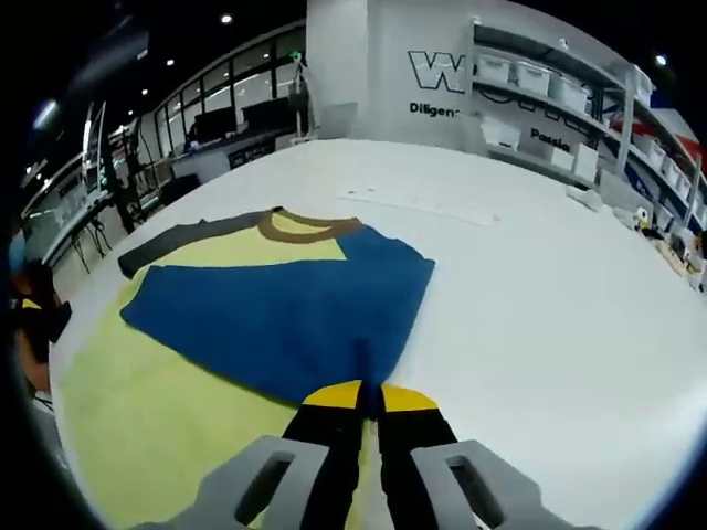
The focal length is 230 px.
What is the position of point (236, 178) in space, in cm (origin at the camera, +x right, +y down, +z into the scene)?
(-33.9, -25.8, 50.3)

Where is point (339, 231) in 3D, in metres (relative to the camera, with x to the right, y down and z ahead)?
(-0.030, -0.051, 0.258)

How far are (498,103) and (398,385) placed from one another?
2612 mm

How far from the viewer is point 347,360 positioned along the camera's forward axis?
5.10 inches

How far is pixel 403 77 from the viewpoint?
5.605 feet

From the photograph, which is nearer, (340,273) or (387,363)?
(387,363)

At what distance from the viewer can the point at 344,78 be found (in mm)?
1652

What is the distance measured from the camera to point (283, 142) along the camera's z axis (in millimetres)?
1972

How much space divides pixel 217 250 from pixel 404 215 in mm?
243

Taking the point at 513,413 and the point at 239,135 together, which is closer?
the point at 513,413

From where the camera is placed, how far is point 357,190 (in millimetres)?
370

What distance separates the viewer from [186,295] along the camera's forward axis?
174 mm

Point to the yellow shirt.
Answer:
[144,424]

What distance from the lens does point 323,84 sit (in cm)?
171.5

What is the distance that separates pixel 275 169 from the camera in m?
0.523

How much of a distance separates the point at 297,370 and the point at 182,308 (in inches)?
5.30

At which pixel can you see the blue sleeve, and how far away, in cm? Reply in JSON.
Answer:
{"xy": [293, 315], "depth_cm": 15.3}

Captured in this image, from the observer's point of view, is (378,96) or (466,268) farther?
(378,96)

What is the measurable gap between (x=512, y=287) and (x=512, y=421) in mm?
131
